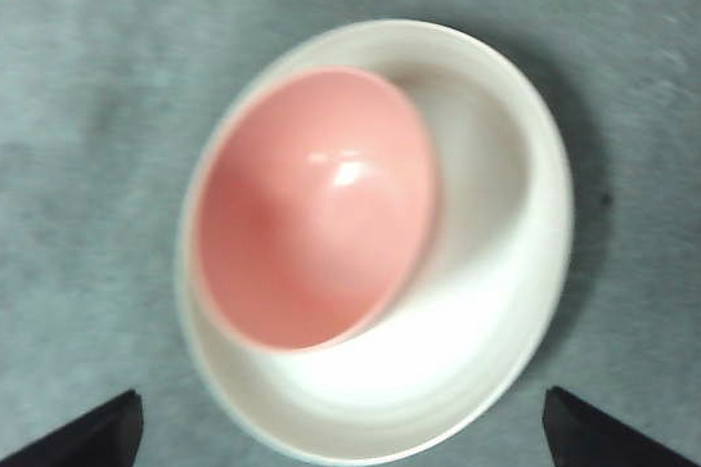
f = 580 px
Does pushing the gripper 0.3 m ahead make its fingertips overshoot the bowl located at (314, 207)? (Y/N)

Y.

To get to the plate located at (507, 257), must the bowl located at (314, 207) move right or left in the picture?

Right.

